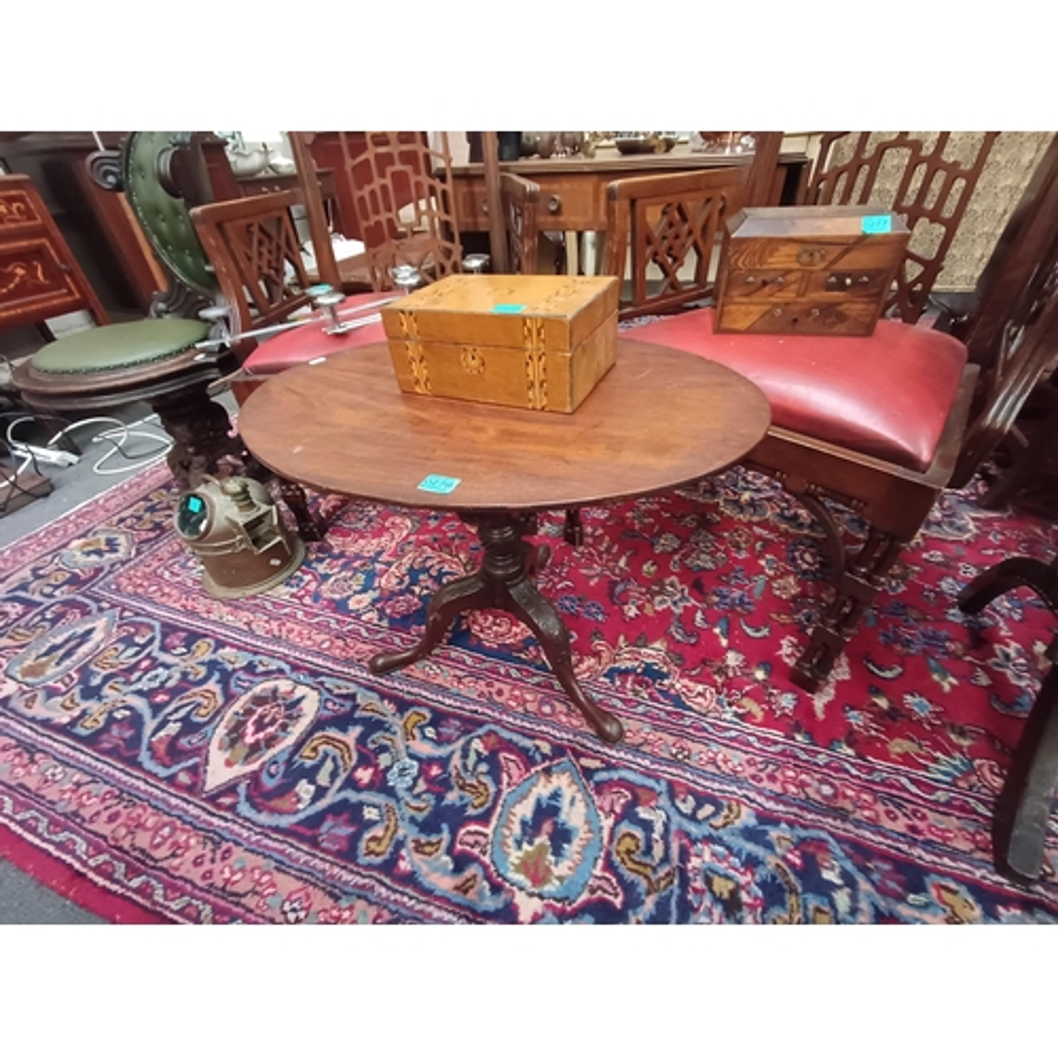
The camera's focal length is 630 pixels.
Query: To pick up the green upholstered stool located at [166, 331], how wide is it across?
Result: 51.8 cm
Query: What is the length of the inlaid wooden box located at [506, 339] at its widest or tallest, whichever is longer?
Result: 33.5 cm
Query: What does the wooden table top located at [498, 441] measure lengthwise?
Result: 73.4 cm
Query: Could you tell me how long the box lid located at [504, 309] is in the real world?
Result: 34.3 cm
